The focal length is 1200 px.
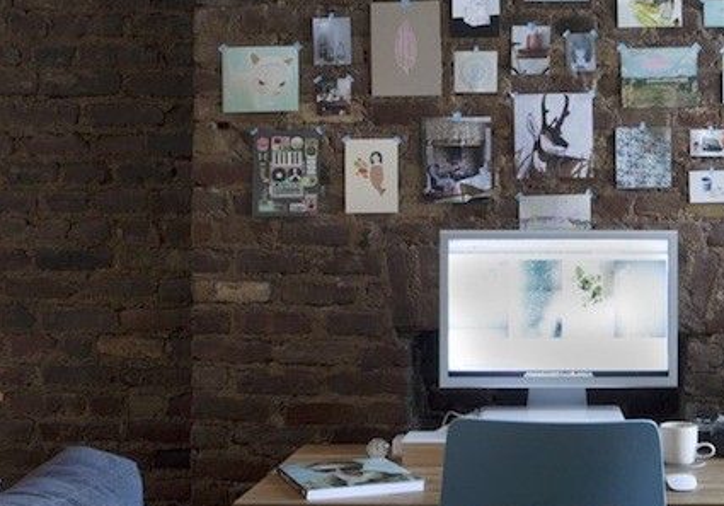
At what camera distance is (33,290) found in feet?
11.1

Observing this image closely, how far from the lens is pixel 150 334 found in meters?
3.36

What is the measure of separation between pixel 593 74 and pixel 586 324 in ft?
2.07

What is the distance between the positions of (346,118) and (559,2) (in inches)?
23.8

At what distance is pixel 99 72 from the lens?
3.36m

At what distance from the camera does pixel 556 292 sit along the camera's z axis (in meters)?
2.79

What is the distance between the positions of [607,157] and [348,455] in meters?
0.96

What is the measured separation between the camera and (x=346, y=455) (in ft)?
9.24

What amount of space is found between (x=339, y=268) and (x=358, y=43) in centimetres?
56

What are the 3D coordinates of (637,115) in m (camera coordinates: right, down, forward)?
(0.68, -0.34, 2.90)

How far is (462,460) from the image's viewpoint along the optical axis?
6.89 ft

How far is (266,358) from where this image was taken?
306cm

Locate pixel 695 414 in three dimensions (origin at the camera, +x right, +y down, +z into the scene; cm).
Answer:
(83, 40, 290)

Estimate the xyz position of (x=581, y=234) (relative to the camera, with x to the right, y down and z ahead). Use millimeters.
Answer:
(515, -44, 2773)

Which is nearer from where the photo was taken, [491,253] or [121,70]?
[491,253]

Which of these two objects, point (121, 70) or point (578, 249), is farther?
point (121, 70)

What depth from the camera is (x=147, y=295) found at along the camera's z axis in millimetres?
3357

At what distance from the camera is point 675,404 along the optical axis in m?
2.99

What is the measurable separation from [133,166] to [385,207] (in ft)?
2.53

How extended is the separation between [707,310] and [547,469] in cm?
102

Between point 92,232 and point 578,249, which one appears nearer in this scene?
point 578,249
